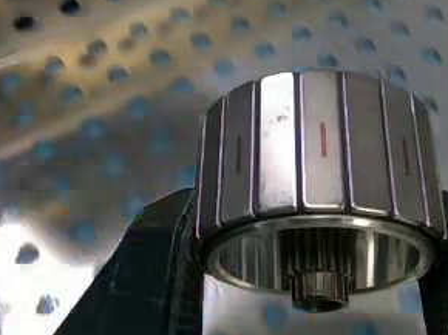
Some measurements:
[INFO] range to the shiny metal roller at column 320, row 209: 7.3cm
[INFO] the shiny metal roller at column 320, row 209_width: 3.3cm
